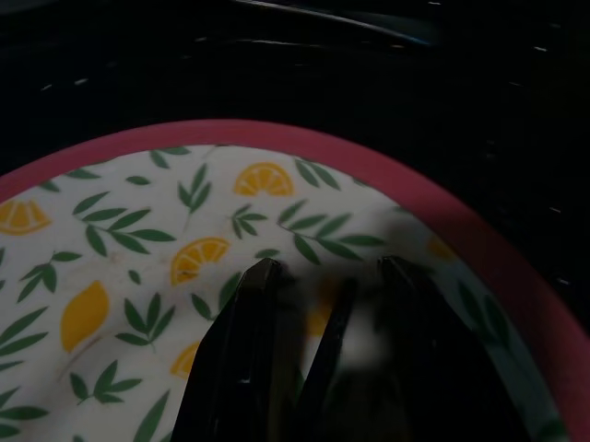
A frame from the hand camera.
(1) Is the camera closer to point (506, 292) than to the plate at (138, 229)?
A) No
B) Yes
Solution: B
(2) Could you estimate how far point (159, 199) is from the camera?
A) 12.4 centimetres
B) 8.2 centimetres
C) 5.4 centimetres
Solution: A
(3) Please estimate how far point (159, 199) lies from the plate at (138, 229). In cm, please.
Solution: 1.2 centimetres.
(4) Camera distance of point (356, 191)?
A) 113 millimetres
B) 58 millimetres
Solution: A
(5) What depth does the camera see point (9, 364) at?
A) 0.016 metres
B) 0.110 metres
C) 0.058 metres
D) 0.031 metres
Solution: B
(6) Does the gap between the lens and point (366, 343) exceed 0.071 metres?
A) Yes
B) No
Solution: A
